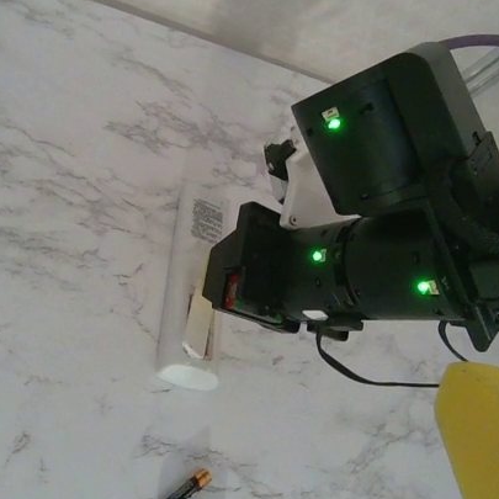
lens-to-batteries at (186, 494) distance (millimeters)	322
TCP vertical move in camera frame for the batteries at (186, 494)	down
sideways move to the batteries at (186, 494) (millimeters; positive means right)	-6
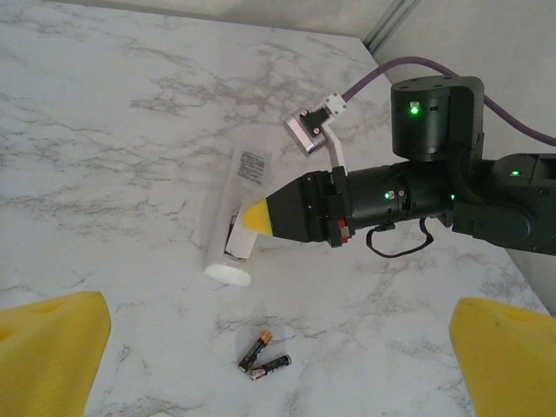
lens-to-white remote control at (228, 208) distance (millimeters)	371
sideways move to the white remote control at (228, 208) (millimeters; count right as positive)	-59
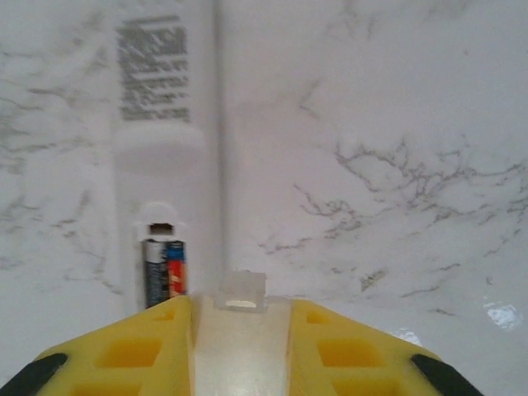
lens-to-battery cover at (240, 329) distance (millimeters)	100
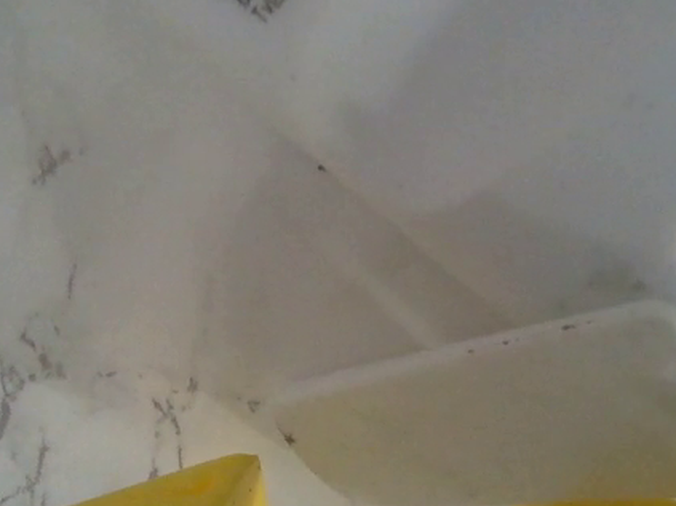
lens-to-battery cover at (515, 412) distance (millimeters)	66
